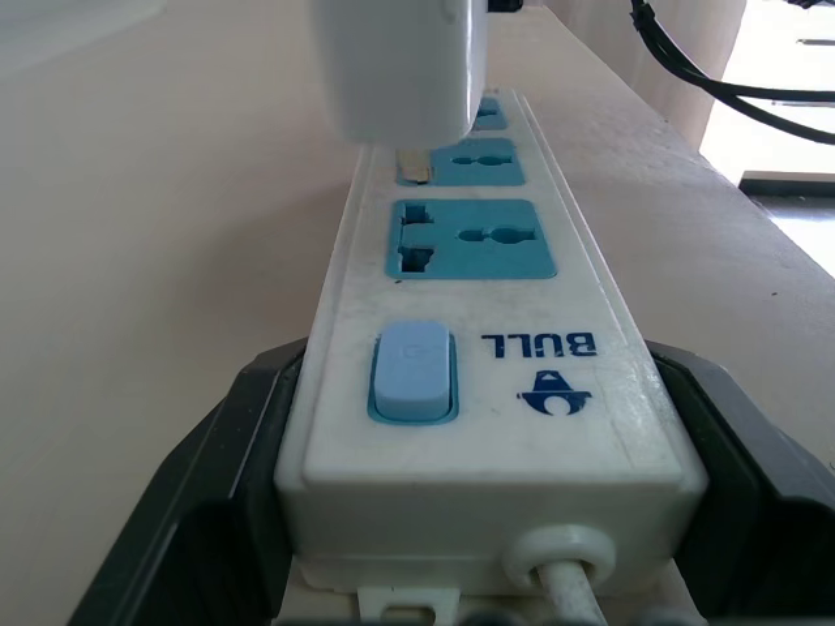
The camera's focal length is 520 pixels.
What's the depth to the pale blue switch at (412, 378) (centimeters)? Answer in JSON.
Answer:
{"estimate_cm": 7.2}
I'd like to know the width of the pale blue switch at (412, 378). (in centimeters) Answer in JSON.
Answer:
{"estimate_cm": 1.1}
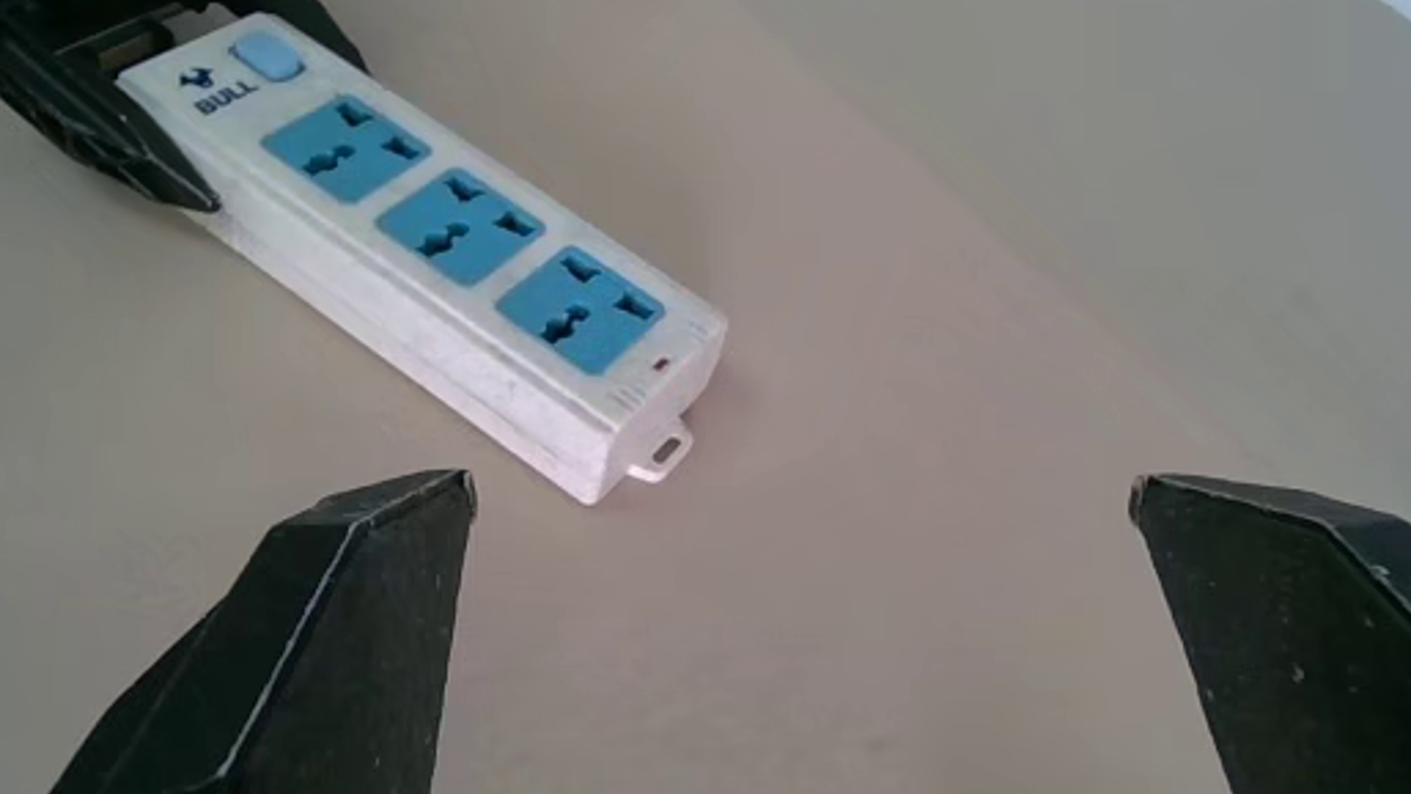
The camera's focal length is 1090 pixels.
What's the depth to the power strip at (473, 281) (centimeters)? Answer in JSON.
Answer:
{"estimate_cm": 27.7}
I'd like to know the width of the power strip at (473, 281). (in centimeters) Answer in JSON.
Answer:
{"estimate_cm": 6.1}
